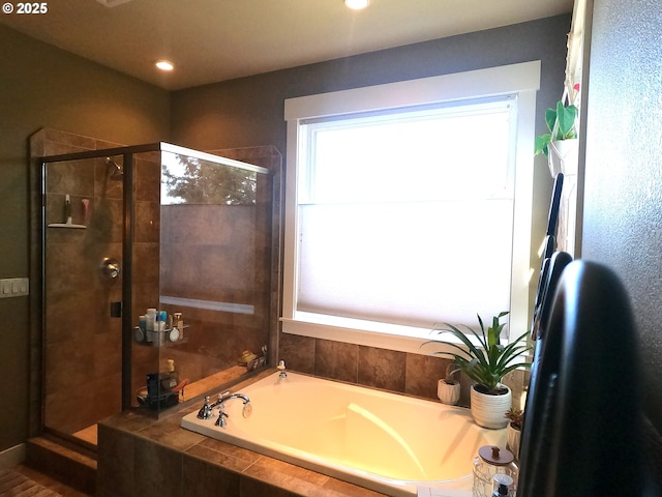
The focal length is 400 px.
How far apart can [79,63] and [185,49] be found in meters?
0.79

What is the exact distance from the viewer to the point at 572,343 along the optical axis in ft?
0.79

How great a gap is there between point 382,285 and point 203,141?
1.85 meters

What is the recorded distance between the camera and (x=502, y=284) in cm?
230

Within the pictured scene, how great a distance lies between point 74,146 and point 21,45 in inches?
24.8

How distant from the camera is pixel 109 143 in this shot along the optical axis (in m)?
2.96

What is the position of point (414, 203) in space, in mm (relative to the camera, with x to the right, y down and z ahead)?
(514, -278, 2498)

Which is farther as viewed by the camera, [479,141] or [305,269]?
[305,269]

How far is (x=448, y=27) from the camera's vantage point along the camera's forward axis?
2271 mm

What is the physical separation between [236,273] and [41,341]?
1.31 m

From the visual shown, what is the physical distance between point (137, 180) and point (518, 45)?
7.39 feet

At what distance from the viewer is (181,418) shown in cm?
216

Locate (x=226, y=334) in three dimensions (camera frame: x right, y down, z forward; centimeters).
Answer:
(-74, 61, 285)

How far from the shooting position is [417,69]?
246 cm

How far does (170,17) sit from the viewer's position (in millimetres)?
2221

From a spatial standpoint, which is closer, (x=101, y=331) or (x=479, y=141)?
(x=479, y=141)

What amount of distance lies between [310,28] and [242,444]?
2237 mm

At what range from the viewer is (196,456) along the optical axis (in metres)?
1.81

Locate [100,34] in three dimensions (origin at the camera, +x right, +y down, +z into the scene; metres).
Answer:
(-1.39, -1.29, 2.44)

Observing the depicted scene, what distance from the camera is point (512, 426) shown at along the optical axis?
1.74 m

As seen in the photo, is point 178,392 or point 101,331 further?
point 101,331
